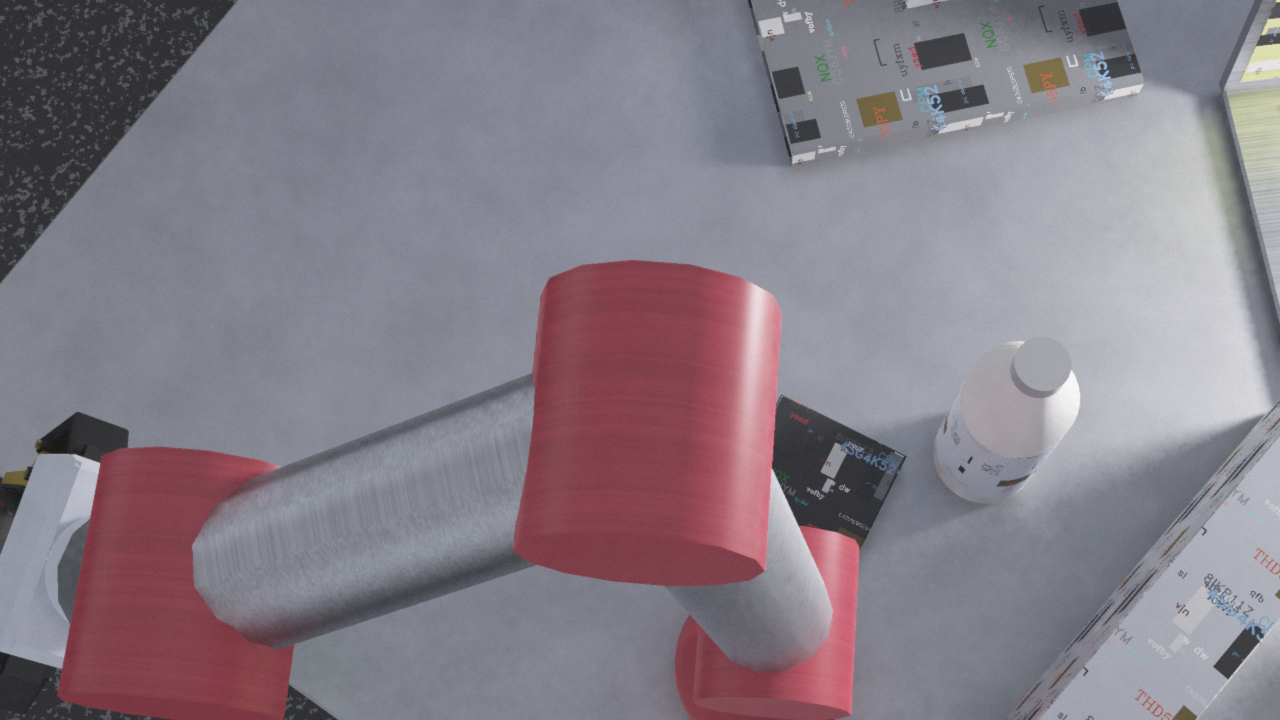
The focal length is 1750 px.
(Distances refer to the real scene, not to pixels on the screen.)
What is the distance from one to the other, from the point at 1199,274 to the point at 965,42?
0.706ft

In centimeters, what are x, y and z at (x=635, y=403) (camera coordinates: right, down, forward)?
(-0.1, 1.3, 52.8)

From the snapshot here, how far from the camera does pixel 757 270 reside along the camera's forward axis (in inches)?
44.78

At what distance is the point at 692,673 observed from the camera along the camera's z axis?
1024 mm

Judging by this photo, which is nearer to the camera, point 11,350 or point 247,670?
point 247,670

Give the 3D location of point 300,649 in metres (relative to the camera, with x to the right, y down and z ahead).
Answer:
(-0.207, 0.176, 1.067)

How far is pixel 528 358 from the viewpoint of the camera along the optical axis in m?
1.122

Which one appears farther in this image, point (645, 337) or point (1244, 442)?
point (1244, 442)

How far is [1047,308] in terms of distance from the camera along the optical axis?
3.694 feet

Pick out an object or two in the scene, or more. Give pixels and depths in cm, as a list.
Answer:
- box (830, 471): 106.7 cm

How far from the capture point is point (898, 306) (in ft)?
3.701

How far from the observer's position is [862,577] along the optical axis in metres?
1.074

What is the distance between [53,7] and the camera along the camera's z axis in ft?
6.390

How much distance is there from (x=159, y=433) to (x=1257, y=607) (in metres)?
0.661

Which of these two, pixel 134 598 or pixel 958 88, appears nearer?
pixel 134 598

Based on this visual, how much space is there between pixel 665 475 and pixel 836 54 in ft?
2.278

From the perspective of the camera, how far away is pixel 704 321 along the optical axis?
0.538 meters

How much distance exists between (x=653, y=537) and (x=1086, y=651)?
0.465 m
